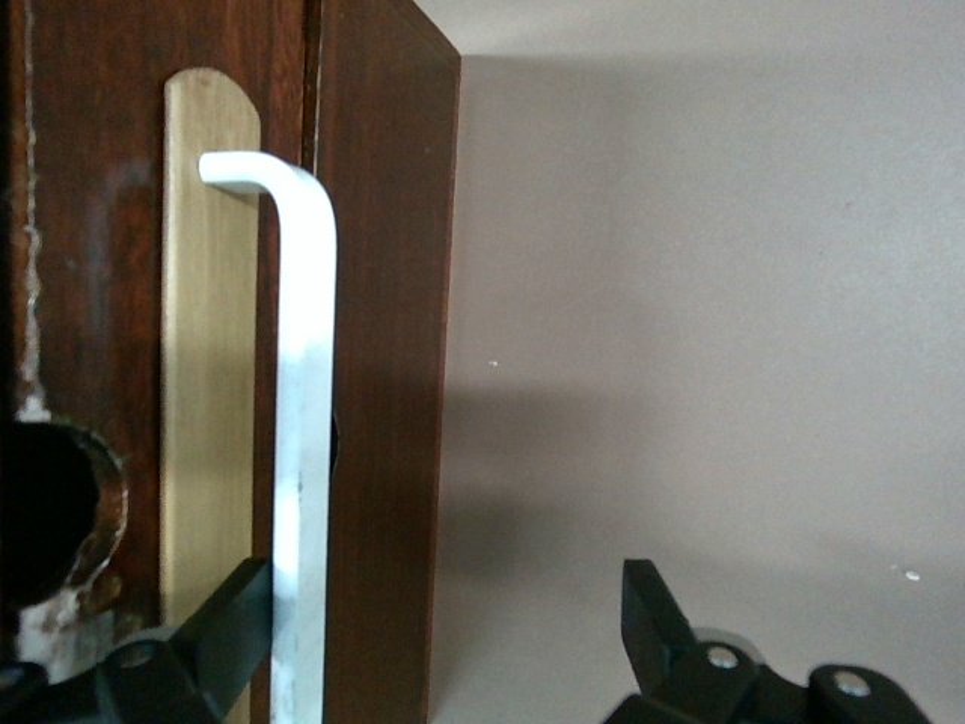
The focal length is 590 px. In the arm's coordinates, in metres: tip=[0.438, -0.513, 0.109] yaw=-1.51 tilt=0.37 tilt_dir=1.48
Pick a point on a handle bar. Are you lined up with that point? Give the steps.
Handle bar: at (300, 451)
Going straight down, the gripper lands at: (556, 490)
Gap right in the picture ≈ -0.022 m
Gap up in the picture ≈ 0.044 m
Picture right, in the arm's axes = (cos(yaw), sin(yaw)) = (cos(-1.51), sin(-1.51)) = (0.061, -0.998)
Picture up, in the arm's axes = (-sin(yaw), cos(yaw)) = (0.998, 0.061)
Move = gap right × picture right + gap up × picture up = -0.022 × (0.061, -0.998) + 0.044 × (0.998, 0.061) = (0.043, 0.025) m
Goal = tip + move = (0.438, -0.513) + (0.043, 0.025) = (0.481, -0.488) m
Distance to move = √(0.043² + 0.025²) = 0.050 m
Lined up (within 0.02 m)? 0.050 ≥ 0.02, so no
